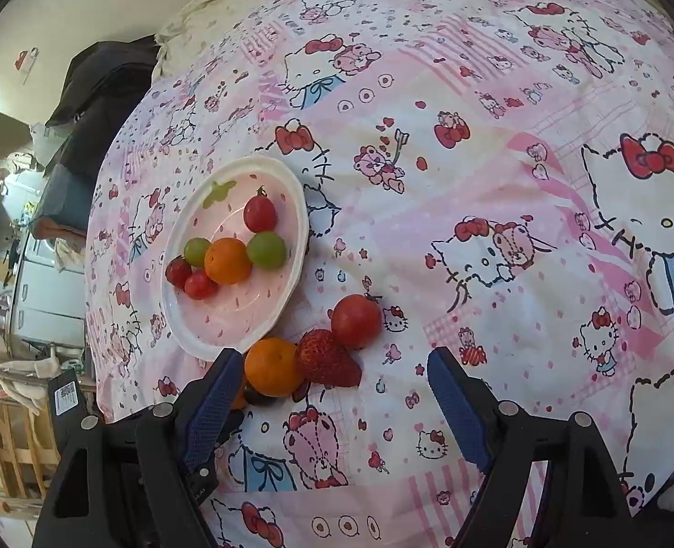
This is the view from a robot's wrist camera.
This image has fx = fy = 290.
How far is the spot at <354, 402> to the spot at <196, 163>? In mm, please. No need to be exact. Digits only. 342
Guess how far the spot at <494, 407> is from the lens. In mm, please. No need to be exact. Digits only. 71
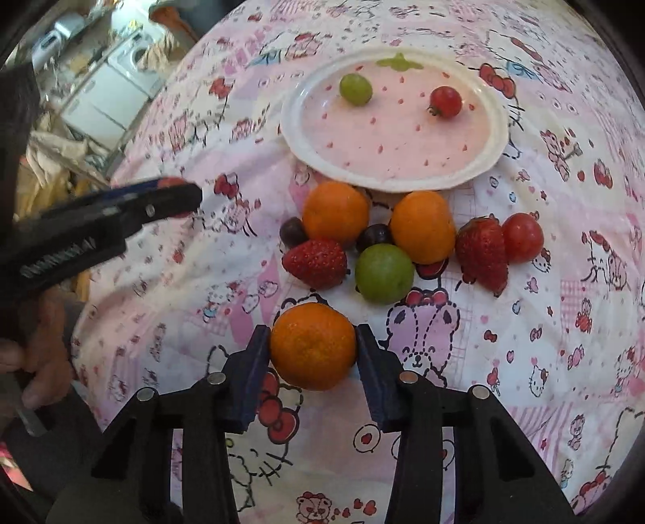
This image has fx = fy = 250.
How far is the spot at <482, 353> to the spot at <306, 248>? In mm, please. No need to be exact. Digits only. 118
Guess how far the spot at <185, 138> is from the lens. In mm, please. No need to be exact. Digits only. 256
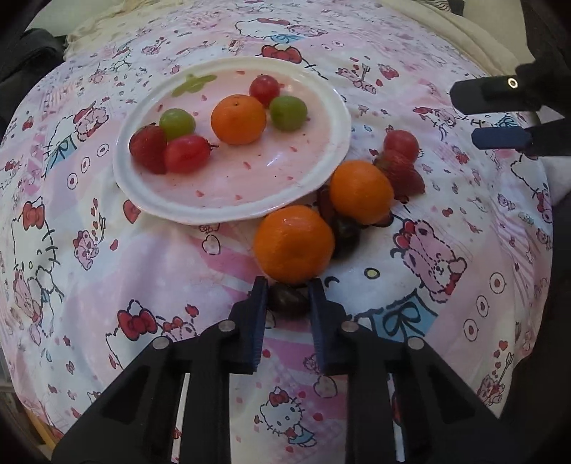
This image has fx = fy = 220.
How far is the spot at <346, 159> to the spot at <415, 305>? In mm, please. No need to be exact. Digits only. 117
Guess how far the spot at <346, 159> is from the lens. In mm, please. No need to be exact. Digits only. 161
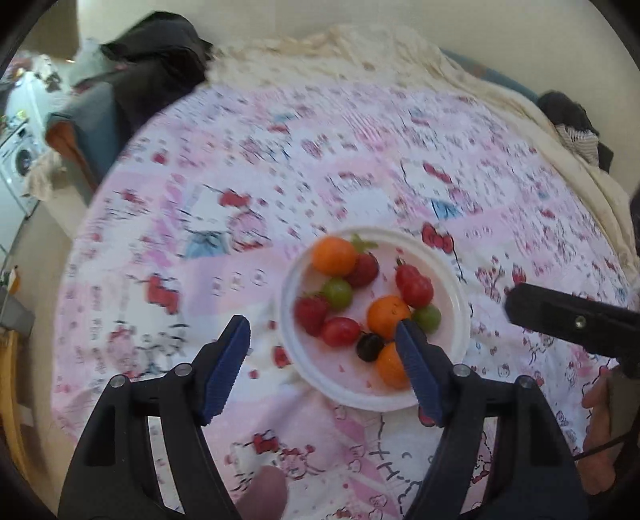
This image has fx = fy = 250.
How far is the spot at <436, 384> to the spot at <236, 151>? In mm, please. No need to be exact. Digits only. 410
Guess how far the spot at <241, 371> is from the lens. In mm, please. No need to be exact. Digits only. 198
